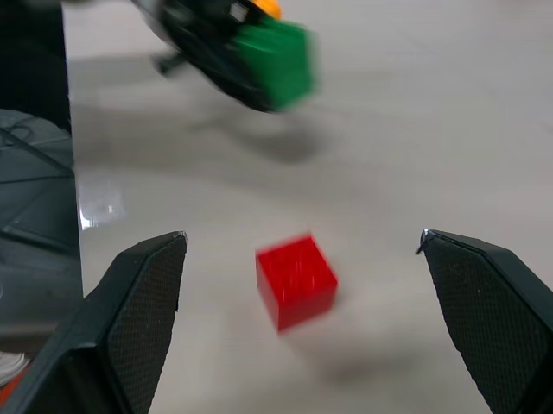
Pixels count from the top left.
depth of the spot at pixel [307, 302]:
164 mm
depth of the red cube @ [295, 279]:
161 mm
the spot at pixel [85, 157]/the spot at pixel [282, 331] farther from lens:
the spot at pixel [85, 157]
camera-nearest of the spot at pixel [280, 291] and the spot at pixel [508, 352]:
the spot at pixel [508, 352]
depth at the spot at pixel [258, 22]:
231 mm
measured depth of the spot at pixel [244, 46]:
208 mm
